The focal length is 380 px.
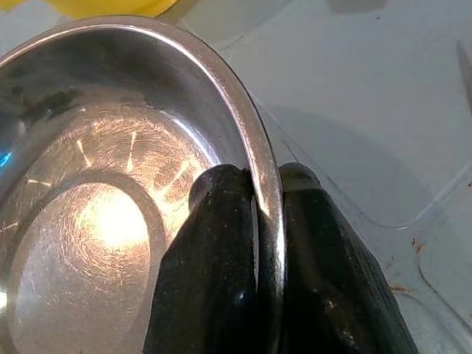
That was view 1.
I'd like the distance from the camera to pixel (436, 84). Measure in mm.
128 mm
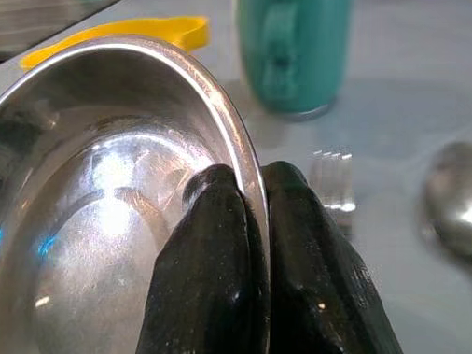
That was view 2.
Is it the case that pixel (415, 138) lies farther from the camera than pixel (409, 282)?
yep
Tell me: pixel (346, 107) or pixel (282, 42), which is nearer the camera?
pixel (282, 42)
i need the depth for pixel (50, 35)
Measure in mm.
551 mm
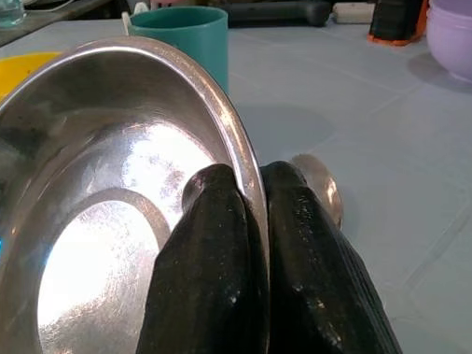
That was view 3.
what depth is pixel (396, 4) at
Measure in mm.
505 mm
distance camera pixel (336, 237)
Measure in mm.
69 mm
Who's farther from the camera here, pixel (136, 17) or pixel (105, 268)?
pixel (136, 17)
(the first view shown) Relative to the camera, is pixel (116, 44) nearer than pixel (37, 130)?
yep
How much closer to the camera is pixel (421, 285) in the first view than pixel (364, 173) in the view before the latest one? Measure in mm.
115 mm
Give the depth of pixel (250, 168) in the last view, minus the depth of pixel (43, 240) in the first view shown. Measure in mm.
-61 mm
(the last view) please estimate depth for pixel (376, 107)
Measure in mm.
370 mm
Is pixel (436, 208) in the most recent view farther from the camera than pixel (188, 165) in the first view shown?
yep
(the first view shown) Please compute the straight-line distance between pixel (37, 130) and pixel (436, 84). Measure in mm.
155 mm
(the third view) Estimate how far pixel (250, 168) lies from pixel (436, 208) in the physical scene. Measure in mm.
208 mm
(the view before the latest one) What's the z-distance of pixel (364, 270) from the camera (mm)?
66 mm
